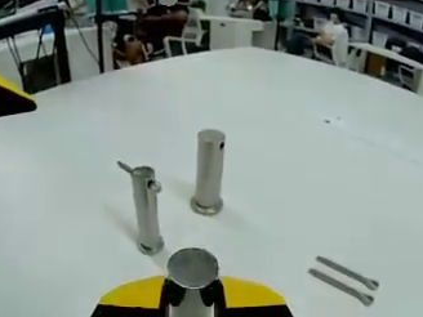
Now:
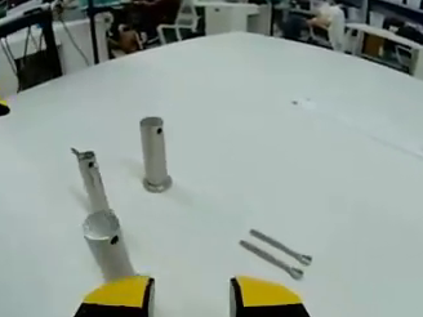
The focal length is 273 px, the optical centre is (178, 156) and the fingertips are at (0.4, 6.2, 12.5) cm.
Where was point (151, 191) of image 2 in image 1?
[200, 213]
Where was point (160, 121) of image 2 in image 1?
[221, 135]
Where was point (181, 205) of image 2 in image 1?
[233, 229]
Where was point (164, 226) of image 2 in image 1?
[222, 254]
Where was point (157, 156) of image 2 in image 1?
[214, 175]
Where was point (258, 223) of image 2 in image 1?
[319, 248]
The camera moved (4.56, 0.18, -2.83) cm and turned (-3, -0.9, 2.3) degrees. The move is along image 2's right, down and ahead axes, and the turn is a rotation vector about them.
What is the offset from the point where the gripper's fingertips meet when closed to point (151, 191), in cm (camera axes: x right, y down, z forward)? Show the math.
Match in image 1: (200, 213)
Lens distortion: small
With the camera's turn undone = (200, 213) rotated by (3, 0.9, -2.3) degrees = (206, 197)
Parallax in x = 206 − 151 = 55 px
Pixels from centre = 206 − 178 = 28 px
Depth = (focal length × move right − pixels from centre × move ahead) ÷ parallax = (273 × 4.56 − 28 × (-2.83)) ÷ 55 = (1244.88 − (-79.24)) ÷ 55 = 1324.12 ÷ 55 = 24.1 cm
Right of the camera = (x − centre x) × depth ÷ focal length = (151 − 178) × 24.1 ÷ 273 = -2.4 cm
Down from the camera = (y − centre y) × depth ÷ focal length = (191 − 156) × 24.1 ÷ 273 = 3.1 cm
From the fingertips = (right, down, depth) − fingertips = (-2.4, 3.1, 24.1) − (0.4, 6.2, 12.5) = (-2.8, -3.1, 11.6) cm
Between the fingers? no
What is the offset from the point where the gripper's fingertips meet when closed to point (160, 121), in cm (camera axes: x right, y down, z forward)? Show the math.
Match in image 1: (221, 135)
Lens distortion: small
With the camera's turn undone = (221, 135) rotated by (3, 0.9, -2.3) degrees = (224, 119)
Parallax in x = 224 − 160 = 64 px
Pixels from centre = 224 − 178 = 46 px
Depth = (focal length × move right − pixels from centre × move ahead) ÷ parallax = (273 × 4.56 − 46 × (-2.83)) ÷ 64 = (1244.88 − (-130.18)) ÷ 64 = 1375.06 ÷ 64 = 21.5 cm
Right of the camera = (x − centre x) × depth ÷ focal length = (160 − 178) × 21.5 ÷ 273 = -1.4 cm
Down from the camera = (y − centre y) × depth ÷ focal length = (121 − 156) × 21.5 ÷ 273 = -2.8 cm
From the fingertips = (right, down, depth) − fingertips = (-1.4, -2.8, 21.5) − (0.4, 6.2, 12.5) = (-1.8, -9.0, 9.0) cm
Between the fingers? no
